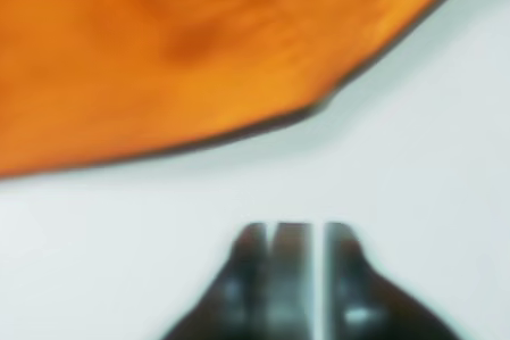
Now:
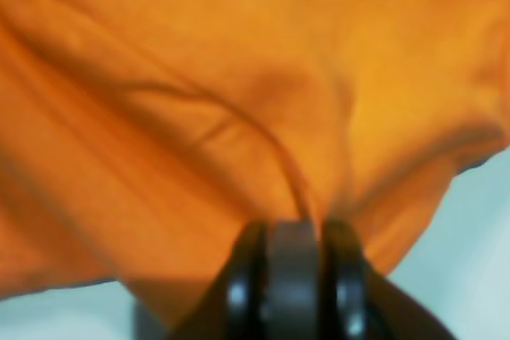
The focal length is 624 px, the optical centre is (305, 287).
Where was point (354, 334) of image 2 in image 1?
on the gripper
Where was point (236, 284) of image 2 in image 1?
on the gripper
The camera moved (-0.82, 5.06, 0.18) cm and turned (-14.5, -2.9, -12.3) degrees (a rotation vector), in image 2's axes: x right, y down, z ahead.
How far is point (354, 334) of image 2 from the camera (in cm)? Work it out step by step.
In image 1: it moves with the camera, so can't triangulate
Depth by eye ≈ 8.9 cm
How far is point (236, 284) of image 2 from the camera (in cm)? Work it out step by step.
In image 1: it moves with the camera, so can't triangulate
Depth by eye ≈ 9.6 cm
